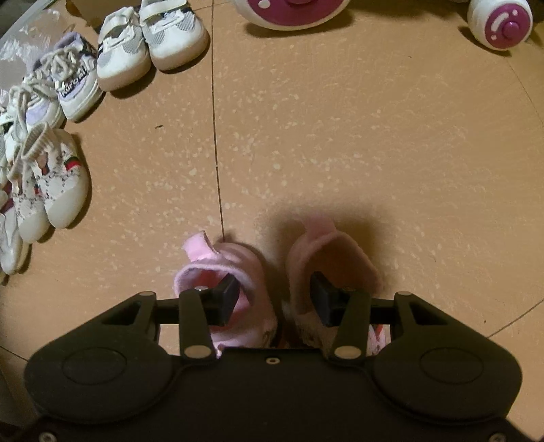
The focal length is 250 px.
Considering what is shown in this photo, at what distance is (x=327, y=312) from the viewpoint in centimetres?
9.4

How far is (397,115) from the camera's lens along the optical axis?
192mm

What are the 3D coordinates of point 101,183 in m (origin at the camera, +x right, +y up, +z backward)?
(-0.169, 0.036, -0.205)

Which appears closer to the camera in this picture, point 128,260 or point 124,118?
point 128,260

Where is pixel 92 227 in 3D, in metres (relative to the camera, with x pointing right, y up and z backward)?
(-0.174, -0.007, -0.198)

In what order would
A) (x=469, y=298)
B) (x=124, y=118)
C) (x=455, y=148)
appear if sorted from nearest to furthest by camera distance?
(x=469, y=298)
(x=455, y=148)
(x=124, y=118)

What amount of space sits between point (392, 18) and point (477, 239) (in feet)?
0.922

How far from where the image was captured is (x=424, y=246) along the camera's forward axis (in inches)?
6.75

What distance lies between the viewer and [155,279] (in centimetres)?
18.3

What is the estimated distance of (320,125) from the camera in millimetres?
196

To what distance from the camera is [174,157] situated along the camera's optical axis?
201 mm

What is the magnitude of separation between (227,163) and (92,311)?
18.8 cm

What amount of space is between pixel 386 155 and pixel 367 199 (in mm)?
42

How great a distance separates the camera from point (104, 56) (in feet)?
0.609

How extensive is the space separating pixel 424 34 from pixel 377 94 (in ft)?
0.512

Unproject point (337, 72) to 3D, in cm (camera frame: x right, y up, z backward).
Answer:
(6.0, 14.0, -20.5)

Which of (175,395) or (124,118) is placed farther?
(124,118)

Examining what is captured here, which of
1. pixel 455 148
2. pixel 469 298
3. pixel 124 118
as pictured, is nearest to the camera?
pixel 469 298

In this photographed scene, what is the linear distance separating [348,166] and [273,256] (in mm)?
89

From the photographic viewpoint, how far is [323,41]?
0.702 ft

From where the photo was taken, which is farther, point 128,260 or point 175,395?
point 128,260

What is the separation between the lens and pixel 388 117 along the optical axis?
193 millimetres

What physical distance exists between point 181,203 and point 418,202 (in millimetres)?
190
